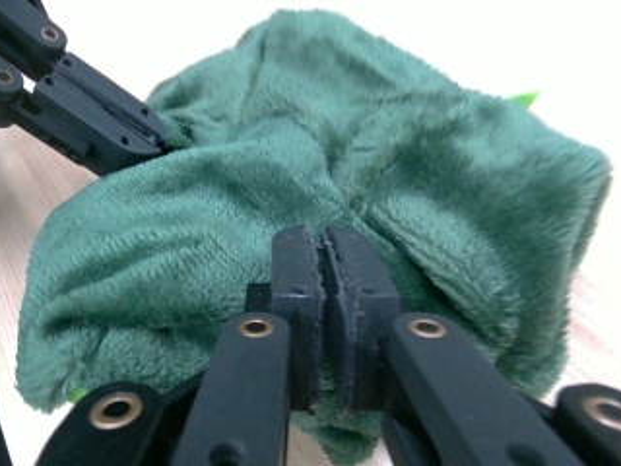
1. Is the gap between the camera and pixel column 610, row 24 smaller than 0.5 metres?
yes
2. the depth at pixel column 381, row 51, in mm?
150 millimetres
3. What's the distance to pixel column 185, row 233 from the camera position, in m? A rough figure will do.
0.09 metres
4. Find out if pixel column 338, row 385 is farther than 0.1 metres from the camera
no
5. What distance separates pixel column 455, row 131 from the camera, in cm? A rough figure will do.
12 centimetres
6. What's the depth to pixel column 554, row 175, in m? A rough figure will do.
0.11 metres
